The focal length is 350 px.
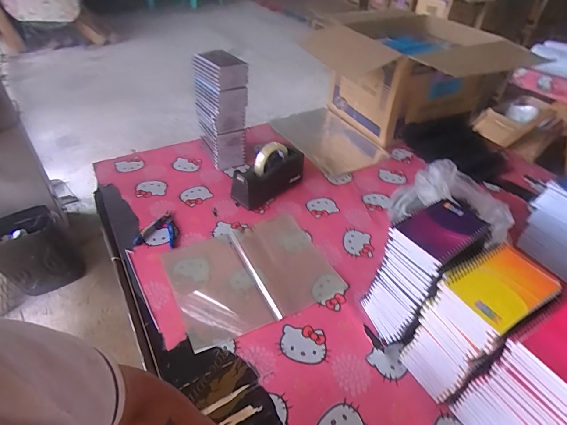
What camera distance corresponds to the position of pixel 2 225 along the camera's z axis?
174.8 cm

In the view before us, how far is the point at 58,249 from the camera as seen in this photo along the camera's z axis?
1.648 metres

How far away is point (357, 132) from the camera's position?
1.270 m

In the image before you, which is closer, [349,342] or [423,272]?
[423,272]

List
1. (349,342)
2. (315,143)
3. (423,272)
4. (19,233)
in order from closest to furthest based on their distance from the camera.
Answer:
(423,272)
(349,342)
(315,143)
(19,233)

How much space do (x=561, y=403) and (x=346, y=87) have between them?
1135 millimetres

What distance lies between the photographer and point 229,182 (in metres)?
0.951

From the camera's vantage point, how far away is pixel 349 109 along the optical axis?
1.303 meters

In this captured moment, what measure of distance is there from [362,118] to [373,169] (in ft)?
0.897

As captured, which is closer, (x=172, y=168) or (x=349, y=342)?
(x=349, y=342)

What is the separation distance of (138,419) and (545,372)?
1.470 feet

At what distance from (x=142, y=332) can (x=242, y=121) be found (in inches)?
23.81

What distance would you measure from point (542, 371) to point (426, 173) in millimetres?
541

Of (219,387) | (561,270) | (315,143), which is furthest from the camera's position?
(315,143)

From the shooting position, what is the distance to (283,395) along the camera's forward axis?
566 millimetres

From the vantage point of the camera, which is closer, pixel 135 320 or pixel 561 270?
pixel 135 320

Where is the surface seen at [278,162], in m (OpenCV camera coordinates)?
(-0.014, -0.132, 0.928)

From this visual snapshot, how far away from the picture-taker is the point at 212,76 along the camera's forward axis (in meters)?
0.905

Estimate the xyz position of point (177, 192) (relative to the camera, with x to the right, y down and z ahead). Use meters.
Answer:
(-0.282, -0.053, 0.935)

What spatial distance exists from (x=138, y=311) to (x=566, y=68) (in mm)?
2350

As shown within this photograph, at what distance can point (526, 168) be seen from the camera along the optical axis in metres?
1.157

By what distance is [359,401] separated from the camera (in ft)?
1.852

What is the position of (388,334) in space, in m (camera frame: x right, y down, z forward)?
(0.186, 0.217, 0.625)
